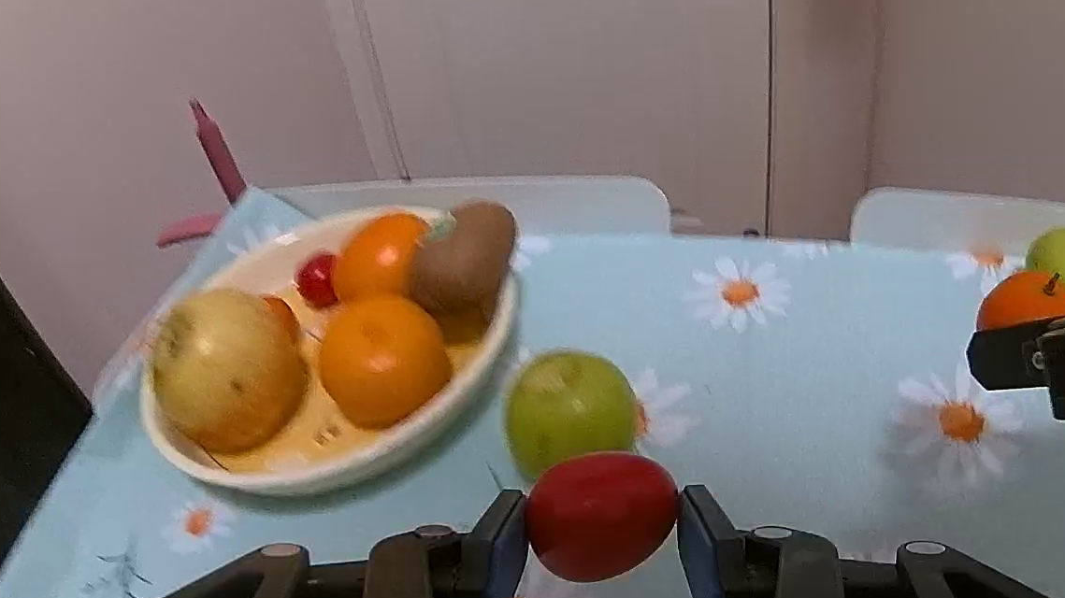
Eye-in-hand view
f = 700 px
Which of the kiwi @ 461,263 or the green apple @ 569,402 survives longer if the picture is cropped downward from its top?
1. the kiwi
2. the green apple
2

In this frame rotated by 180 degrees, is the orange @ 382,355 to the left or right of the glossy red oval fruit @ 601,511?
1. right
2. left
1

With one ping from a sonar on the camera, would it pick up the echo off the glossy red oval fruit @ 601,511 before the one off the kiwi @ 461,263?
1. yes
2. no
1

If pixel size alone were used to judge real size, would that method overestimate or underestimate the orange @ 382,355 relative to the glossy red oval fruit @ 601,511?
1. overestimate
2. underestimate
2

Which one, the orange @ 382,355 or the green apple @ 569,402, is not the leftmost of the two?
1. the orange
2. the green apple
2

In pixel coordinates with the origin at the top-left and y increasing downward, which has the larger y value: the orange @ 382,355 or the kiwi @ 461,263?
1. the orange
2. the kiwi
1

